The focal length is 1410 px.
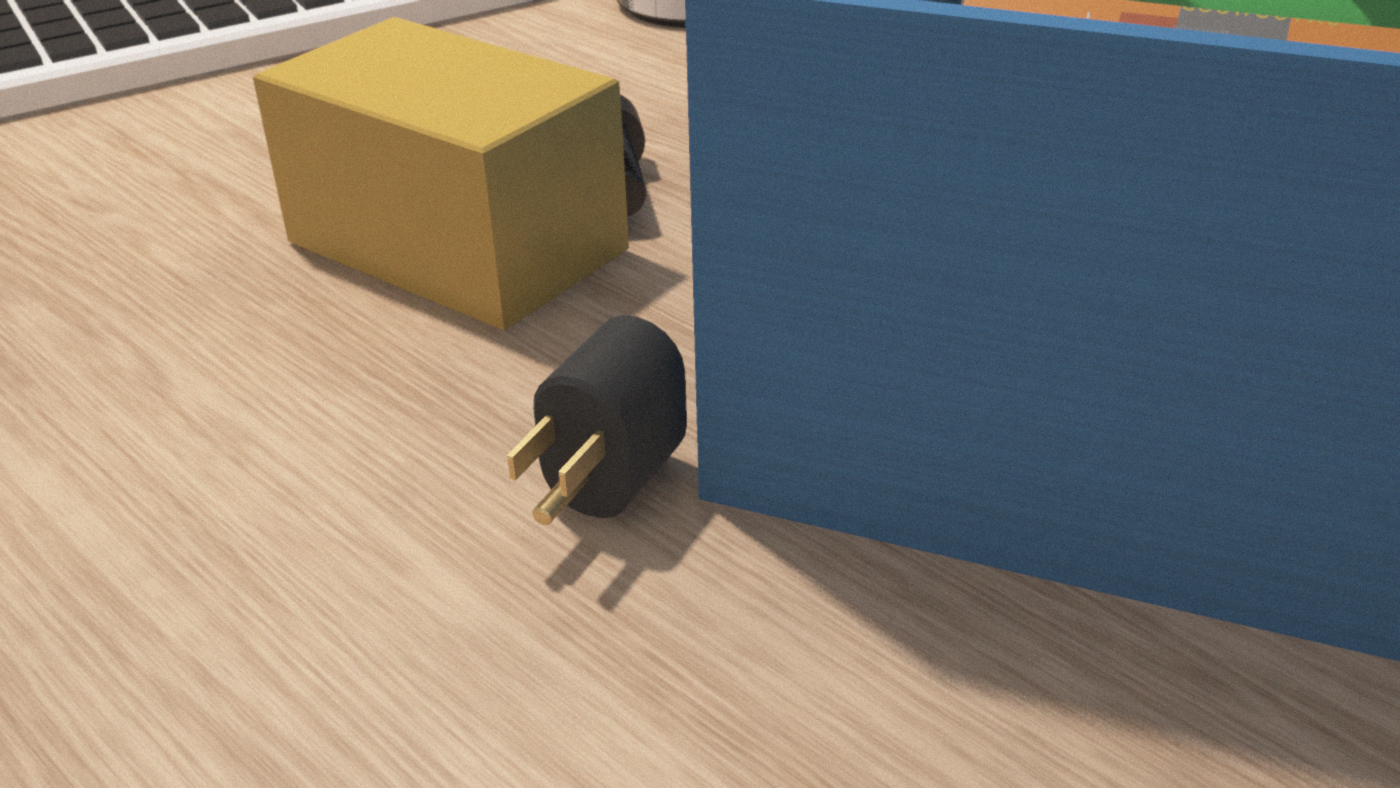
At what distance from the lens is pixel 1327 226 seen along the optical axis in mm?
236

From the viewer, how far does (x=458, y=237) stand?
14.74 inches

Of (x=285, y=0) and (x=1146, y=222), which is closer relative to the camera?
(x=1146, y=222)

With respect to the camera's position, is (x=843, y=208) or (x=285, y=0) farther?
(x=285, y=0)

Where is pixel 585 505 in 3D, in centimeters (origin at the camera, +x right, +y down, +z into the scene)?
(-2.6, 2.5, 31.6)

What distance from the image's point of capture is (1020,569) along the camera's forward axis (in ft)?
0.98

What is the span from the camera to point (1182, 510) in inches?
10.91

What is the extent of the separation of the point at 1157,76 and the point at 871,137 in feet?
0.17

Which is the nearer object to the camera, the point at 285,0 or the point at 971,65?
the point at 971,65

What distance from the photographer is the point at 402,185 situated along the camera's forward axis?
0.38m

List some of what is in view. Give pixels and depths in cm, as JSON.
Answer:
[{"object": "charger", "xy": [606, 420], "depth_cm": 29.8}]

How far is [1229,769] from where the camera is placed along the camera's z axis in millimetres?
257

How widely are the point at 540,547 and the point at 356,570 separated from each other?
40 mm

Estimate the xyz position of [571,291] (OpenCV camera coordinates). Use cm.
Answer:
(-3.7, -2.9, 40.0)

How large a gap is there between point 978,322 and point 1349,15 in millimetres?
202

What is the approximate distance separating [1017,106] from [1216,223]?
0.04 m

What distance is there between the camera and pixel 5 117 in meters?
0.50

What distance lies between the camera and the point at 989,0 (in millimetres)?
328
